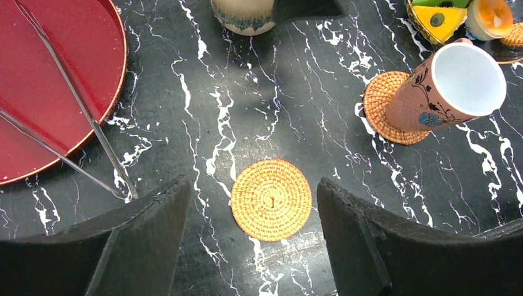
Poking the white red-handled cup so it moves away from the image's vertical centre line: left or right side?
Left.
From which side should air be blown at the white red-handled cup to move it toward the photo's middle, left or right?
Right.
